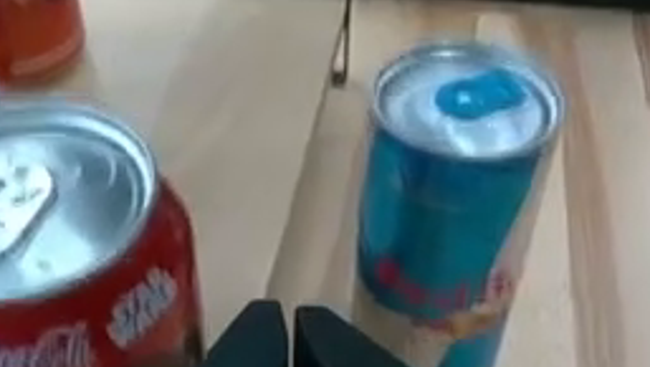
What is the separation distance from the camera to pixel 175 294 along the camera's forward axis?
15.9 centimetres

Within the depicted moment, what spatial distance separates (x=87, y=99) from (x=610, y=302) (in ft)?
0.799

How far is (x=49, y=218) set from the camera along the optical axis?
14.6 cm

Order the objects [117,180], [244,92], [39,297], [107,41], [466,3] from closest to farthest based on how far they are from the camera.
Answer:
[39,297], [117,180], [244,92], [107,41], [466,3]

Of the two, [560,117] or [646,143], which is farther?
[646,143]

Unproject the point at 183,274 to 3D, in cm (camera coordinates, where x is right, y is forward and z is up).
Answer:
(-2.9, 16.2, -1.8)

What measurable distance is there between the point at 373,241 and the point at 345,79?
0.220 meters

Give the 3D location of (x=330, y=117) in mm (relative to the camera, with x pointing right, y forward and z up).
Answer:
(1, 439, 35)

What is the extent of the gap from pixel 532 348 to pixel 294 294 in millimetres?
97

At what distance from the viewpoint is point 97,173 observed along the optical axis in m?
0.156

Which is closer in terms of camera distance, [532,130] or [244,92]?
[532,130]

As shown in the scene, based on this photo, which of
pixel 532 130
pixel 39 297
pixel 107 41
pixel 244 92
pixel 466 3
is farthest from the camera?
pixel 466 3

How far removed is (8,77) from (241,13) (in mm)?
126

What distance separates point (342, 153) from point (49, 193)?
27.5 cm

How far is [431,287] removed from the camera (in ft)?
0.815

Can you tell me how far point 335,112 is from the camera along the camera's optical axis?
1.445 ft

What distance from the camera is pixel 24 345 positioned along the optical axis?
13.6 centimetres

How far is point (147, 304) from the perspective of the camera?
151 millimetres

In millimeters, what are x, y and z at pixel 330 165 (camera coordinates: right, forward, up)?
(1, 410, 9)

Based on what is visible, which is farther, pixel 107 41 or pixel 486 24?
pixel 486 24

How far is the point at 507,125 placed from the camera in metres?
0.228

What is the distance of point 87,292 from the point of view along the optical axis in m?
0.139
